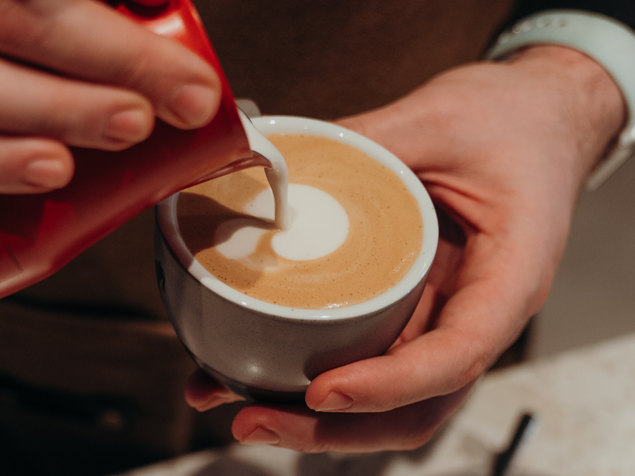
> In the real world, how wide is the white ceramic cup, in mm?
Best guess: 91 mm.
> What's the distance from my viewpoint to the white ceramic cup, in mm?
It's 493 mm away.
